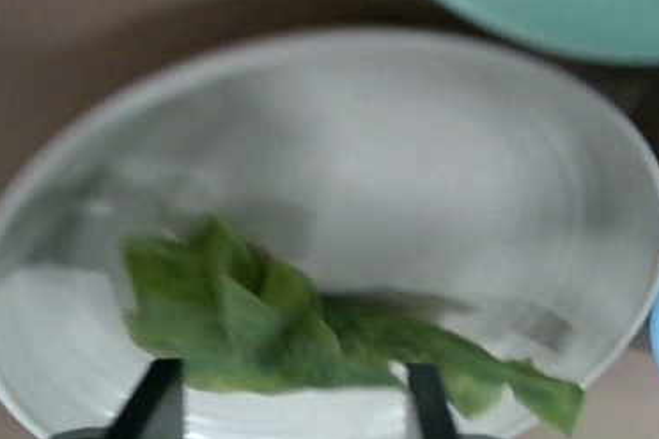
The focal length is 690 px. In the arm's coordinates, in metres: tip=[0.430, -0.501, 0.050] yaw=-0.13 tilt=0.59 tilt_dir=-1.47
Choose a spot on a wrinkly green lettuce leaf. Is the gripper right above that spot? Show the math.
Wrinkly green lettuce leaf: pixel (222, 305)
Where the gripper would land: (286, 357)
Gap right in the image ~ -0.014 m
Gap up in the image ~ 0.020 m
Image right, in the arm's axes = (cos(yaw), sin(yaw)) = (cos(-0.13), sin(-0.13)) = (0.992, -0.130)
Image up, in the arm's axes = (-sin(yaw), cos(yaw)) = (0.130, 0.992)
Move = gap right * image right + gap up * image up = -0.014 * (0.992, -0.130) + 0.020 * (0.130, 0.992) = (-0.011, 0.022) m
New position = tip + move = (0.430, -0.501) + (-0.011, 0.022) = (0.419, -0.479) m
Length of the move = sqrt((-0.011)**2 + 0.022**2) = 0.025 m
Lined up (within 0.02 m)? 0.025 >= 0.02, so no
